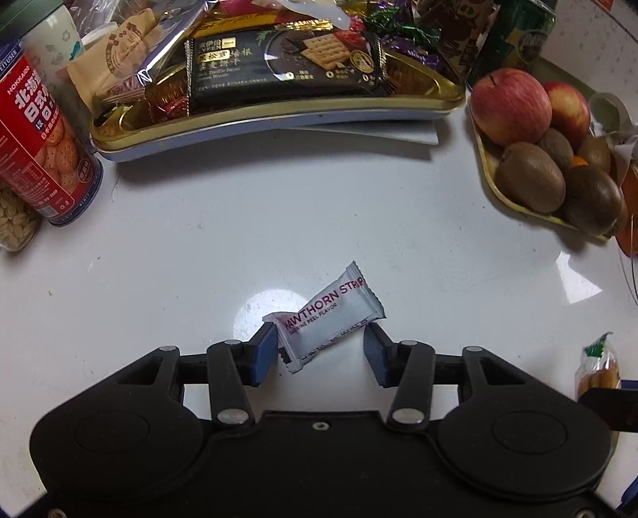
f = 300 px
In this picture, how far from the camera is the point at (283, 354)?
6.2 inches
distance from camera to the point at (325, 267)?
7.3 inches
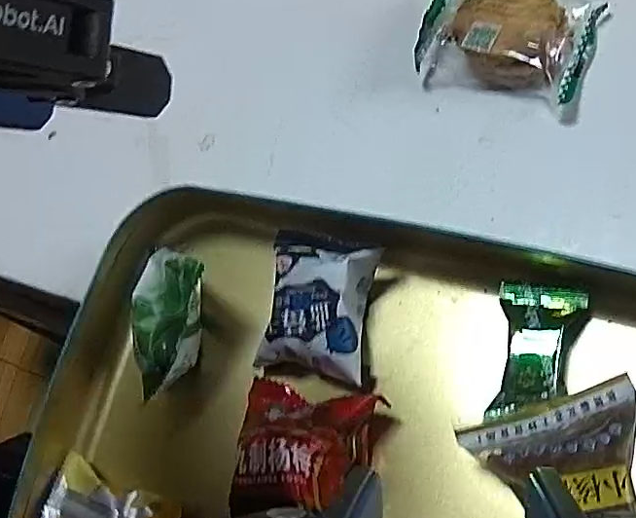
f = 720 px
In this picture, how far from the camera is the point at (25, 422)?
30.1 inches
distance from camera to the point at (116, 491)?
12.3 inches
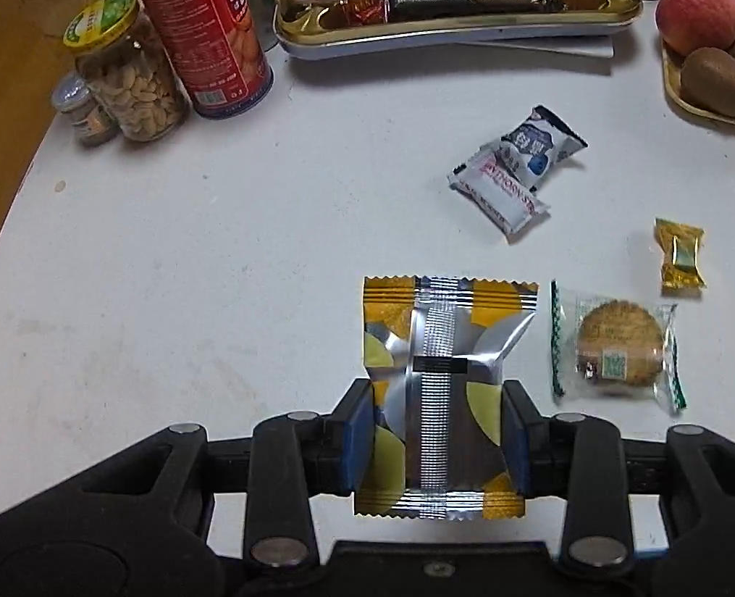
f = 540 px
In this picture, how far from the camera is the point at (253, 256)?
14.2 inches
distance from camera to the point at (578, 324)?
11.1 inches
